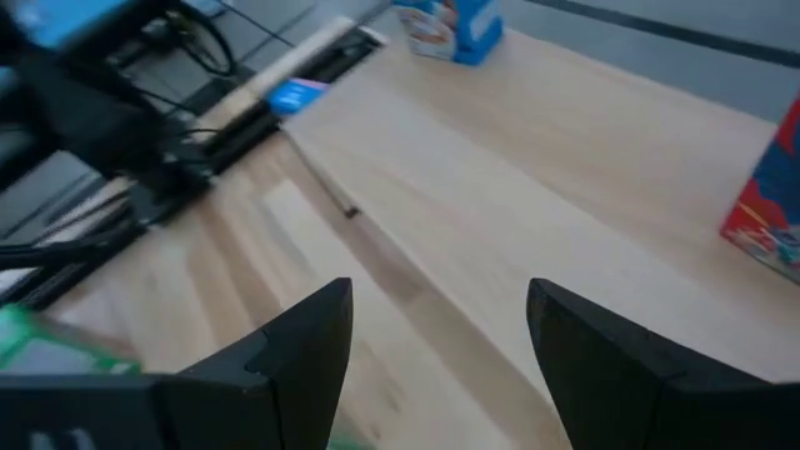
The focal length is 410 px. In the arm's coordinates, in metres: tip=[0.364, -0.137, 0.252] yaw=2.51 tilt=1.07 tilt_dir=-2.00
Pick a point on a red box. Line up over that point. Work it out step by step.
Red box: at (769, 214)
Where the gripper would land: (502, 402)
Offset right in the picture ≈ 0.120 m
Offset up in the picture ≈ 0.051 m
Picture right, in the arm's axes = (cos(yaw), sin(yaw)) = (cos(2.51), sin(2.51)) = (-0.807, 0.590)
Picture up, in the arm's axes = (-sin(yaw), cos(yaw)) = (-0.590, -0.807)
Move = offset right × picture right + offset up × picture up = 0.120 × (-0.807, 0.590) + 0.051 × (-0.590, -0.807) = (-0.127, 0.030) m
New position = tip + move = (0.364, -0.137) + (-0.127, 0.030) = (0.237, -0.107) m
Length of the move = √((-0.127)² + 0.030²) = 0.130 m
Lined up before the move (within 0.02 m)? 0.130 ≥ 0.02, so no
